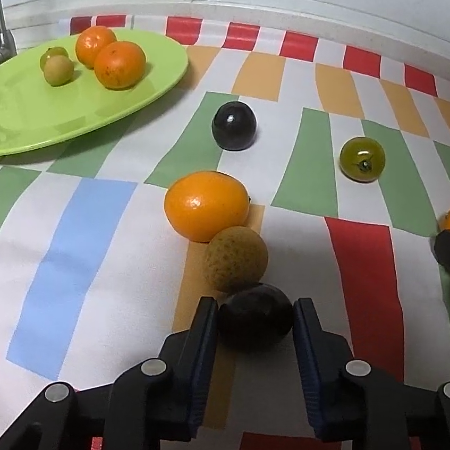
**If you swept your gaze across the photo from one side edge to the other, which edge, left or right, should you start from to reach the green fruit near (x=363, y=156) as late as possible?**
left

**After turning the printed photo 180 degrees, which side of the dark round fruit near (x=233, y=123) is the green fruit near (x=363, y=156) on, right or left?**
left

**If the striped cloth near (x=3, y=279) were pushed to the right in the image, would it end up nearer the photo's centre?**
yes

